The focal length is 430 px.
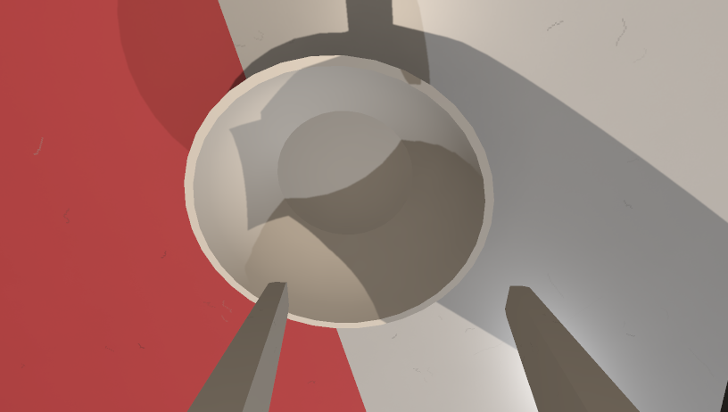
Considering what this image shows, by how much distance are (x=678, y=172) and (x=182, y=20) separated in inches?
8.09

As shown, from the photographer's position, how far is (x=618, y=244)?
7.74 inches

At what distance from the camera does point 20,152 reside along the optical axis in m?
0.184

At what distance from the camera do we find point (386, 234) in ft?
0.622

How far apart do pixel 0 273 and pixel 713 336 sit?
0.364 m

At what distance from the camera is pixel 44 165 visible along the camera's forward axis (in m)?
0.187

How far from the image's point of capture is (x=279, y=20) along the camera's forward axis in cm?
15.6

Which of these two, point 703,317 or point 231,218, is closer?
point 231,218

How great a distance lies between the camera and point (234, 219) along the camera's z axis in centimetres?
17.2

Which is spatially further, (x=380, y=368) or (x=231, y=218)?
(x=380, y=368)

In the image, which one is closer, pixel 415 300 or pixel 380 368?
pixel 415 300

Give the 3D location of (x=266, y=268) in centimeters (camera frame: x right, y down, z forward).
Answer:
(-4.1, 2.6, 17.9)

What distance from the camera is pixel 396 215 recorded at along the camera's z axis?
0.188 m

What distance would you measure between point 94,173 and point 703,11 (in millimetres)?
245

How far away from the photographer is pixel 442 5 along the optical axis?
0.498ft

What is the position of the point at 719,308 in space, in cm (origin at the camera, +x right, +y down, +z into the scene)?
(17.7, 5.1, 21.2)

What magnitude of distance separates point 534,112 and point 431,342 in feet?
0.423
